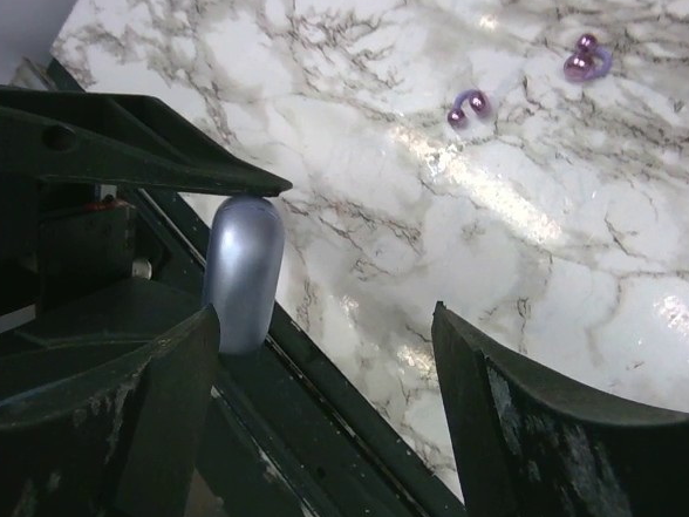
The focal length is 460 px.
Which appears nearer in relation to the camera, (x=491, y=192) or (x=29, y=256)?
(x=29, y=256)

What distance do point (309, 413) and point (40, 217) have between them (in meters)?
0.243

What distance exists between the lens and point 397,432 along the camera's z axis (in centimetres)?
32.3

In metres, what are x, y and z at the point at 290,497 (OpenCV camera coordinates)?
(-0.042, 0.184, 0.351)

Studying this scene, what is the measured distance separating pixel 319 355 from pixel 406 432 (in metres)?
0.087

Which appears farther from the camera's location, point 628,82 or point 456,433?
point 628,82

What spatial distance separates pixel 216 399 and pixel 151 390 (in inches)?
12.48

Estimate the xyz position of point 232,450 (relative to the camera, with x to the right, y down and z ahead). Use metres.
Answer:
(-0.093, 0.159, 0.378)

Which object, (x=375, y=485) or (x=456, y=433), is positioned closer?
(x=456, y=433)

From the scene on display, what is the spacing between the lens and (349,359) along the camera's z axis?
34.6 cm

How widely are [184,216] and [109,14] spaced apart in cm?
28.4

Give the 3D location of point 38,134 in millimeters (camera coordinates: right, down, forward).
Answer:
(-93, -38, 138)

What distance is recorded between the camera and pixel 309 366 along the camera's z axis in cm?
36.3

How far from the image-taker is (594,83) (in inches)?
11.66

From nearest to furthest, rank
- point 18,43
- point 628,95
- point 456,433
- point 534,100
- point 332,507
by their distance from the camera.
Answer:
1. point 456,433
2. point 628,95
3. point 534,100
4. point 332,507
5. point 18,43

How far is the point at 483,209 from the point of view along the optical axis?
317 millimetres

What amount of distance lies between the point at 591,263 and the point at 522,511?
0.245 m

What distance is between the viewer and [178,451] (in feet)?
0.364

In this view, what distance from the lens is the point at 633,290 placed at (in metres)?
0.273

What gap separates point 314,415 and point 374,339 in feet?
0.255

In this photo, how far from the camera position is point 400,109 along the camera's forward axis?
0.354 m

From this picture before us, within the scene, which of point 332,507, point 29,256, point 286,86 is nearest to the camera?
point 29,256

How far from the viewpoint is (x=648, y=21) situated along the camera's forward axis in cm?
28.7
